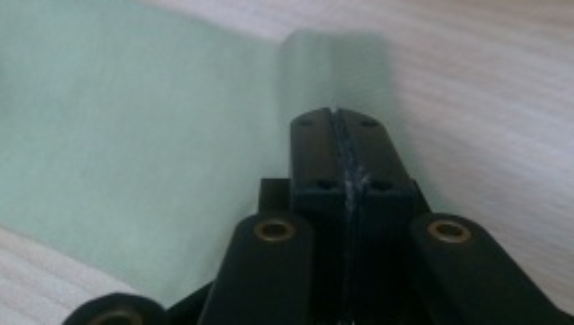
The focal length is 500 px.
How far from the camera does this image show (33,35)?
0.473 feet

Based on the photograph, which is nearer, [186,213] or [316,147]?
[316,147]

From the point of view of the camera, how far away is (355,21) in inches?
5.78

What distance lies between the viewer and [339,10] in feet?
0.485

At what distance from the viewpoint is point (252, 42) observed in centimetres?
14.8

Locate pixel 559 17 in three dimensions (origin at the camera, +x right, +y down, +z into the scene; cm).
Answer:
(7.9, -4.2, 14.2)

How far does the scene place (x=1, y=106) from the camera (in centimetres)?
14.1

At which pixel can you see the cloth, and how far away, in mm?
(83, 117), 137 mm

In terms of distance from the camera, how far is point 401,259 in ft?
0.257

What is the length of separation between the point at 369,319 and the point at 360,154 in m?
0.028

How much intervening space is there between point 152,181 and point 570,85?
0.119 metres

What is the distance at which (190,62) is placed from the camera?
13.9 centimetres

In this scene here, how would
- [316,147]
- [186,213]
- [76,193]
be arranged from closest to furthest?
1. [316,147]
2. [186,213]
3. [76,193]

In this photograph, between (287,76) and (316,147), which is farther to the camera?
(287,76)

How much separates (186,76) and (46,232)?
6.1cm

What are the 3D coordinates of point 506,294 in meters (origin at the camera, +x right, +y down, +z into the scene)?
(0.027, 0.016, 0.062)

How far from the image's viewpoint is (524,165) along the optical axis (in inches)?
5.34

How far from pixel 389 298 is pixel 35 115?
0.110m
